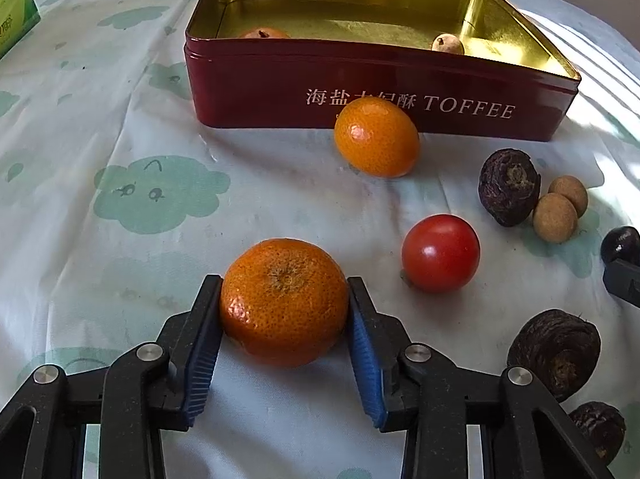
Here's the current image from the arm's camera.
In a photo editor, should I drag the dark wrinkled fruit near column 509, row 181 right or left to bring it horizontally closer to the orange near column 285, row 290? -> left
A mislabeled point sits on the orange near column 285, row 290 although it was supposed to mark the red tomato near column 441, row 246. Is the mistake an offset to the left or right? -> left
